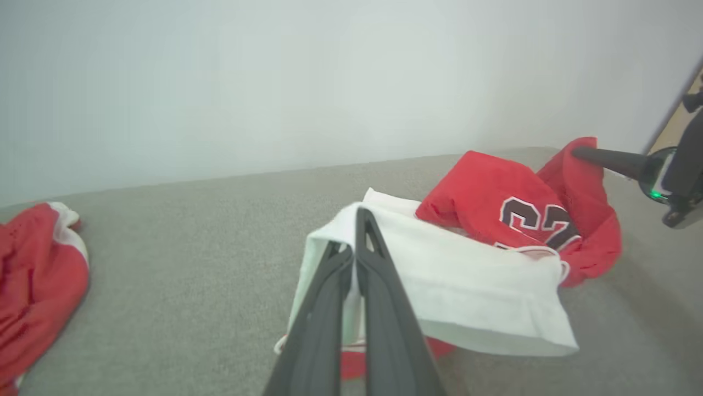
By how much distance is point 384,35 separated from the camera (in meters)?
0.49

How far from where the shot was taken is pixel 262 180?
1.228ft

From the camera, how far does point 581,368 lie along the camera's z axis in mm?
190

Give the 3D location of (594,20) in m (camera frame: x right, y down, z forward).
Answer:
(0.609, -0.473, 0.627)

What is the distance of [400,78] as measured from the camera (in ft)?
1.78

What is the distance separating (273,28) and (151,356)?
47.1 cm

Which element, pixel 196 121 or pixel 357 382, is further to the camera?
pixel 196 121

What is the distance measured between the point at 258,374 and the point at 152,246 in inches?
6.78

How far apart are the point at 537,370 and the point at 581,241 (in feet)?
0.45

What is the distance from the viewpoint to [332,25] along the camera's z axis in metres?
0.45

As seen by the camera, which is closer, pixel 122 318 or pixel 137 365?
pixel 137 365

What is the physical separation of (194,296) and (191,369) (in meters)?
0.06

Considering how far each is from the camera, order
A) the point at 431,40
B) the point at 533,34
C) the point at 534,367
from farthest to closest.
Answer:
the point at 533,34 → the point at 431,40 → the point at 534,367

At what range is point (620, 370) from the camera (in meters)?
0.19

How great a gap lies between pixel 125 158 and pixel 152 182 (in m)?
0.06

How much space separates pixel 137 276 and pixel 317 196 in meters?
0.20

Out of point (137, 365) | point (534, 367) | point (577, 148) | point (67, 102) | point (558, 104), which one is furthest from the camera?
point (558, 104)

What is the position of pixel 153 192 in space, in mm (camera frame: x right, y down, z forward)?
(-263, -20, 339)

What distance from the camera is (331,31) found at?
1.496 feet

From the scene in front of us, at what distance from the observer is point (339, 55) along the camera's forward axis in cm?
48.2

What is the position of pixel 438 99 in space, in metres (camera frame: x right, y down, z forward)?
(0.194, -0.247, 0.596)

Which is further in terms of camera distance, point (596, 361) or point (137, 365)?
point (596, 361)

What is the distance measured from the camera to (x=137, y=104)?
0.41m
